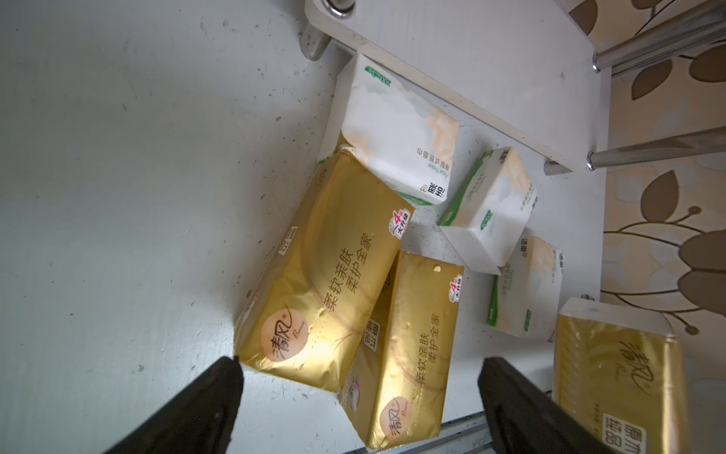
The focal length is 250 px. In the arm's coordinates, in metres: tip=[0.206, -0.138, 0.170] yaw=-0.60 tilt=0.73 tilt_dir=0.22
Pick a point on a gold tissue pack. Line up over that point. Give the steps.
Gold tissue pack: at (301, 324)
Going straight down, the gripper lands at: (295, 312)
Error right in the picture ≈ 0.004 m
Error up in the picture ≈ -0.007 m
Picture right, in the arm's axes = (cos(yaw), sin(yaw)) = (cos(-0.60), sin(-0.60)) = (0.825, -0.565)
Picture up, in the arm's axes = (-sin(yaw), cos(yaw)) = (0.565, 0.825)
Move = error right · picture right + error up · picture up = 0.004 · (0.825, -0.565) + (-0.007) · (0.565, 0.825) = (-0.001, -0.008) m
New position = tip + move = (0.206, -0.138) + (-0.001, -0.008) = (0.205, -0.146) m
Length of the move = √((-0.001)² + (-0.008)²) = 0.008 m
Lined up before the move (within 0.02 m)? 0.008 < 0.02, so yes
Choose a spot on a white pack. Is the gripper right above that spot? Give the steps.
White pack: at (399, 134)
Going straight down, the gripper lands at: (295, 312)
Error right in the picture ≈ 0.099 m
Error up in the picture ≈ 0.135 m
Picture right, in the arm's axes = (cos(yaw), sin(yaw)) = (cos(-0.60), sin(-0.60)) = (0.825, -0.565)
Picture up, in the arm's axes = (-sin(yaw), cos(yaw)) = (0.565, 0.825)
Move = error right · picture right + error up · picture up = 0.099 · (0.825, -0.565) + 0.135 · (0.565, 0.825) = (0.158, 0.055) m
New position = tip + move = (0.206, -0.138) + (0.158, 0.055) = (0.364, -0.083) m
Length of the move = √(0.158² + 0.055²) = 0.167 m
Lined up (within 0.02 m)? 0.167 ≥ 0.02, so no
